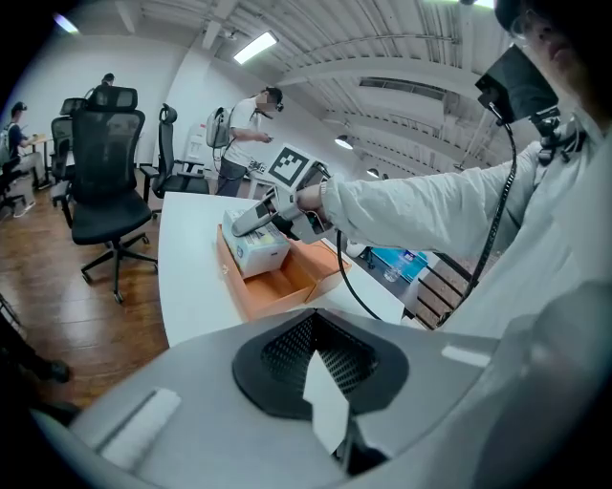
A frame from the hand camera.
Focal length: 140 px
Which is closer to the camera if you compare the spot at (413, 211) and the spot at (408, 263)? the spot at (413, 211)
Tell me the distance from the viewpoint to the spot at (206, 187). approximately 133.3 cm
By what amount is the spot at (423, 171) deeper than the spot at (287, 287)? approximately 331.7 cm
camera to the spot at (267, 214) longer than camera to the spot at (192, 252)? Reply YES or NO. NO
